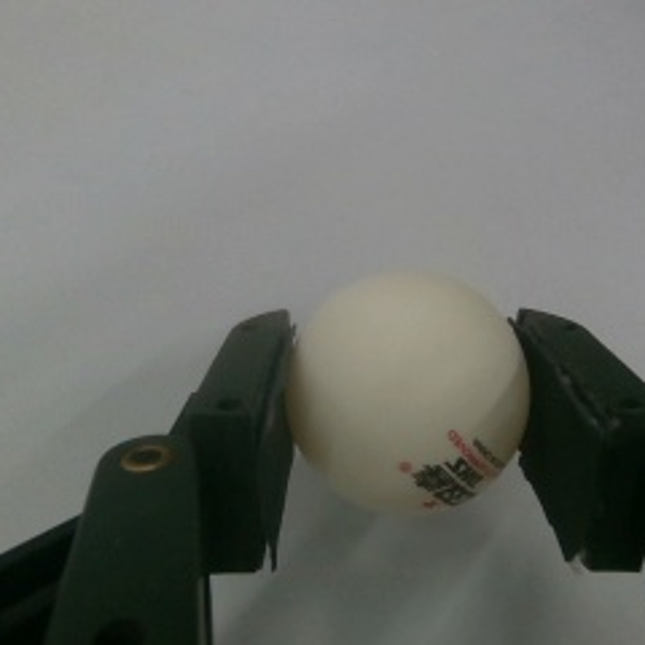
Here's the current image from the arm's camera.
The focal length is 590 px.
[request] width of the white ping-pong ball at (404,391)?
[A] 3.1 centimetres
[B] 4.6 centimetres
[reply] A
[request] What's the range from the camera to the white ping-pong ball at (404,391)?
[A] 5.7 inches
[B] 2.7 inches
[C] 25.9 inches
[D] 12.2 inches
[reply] B
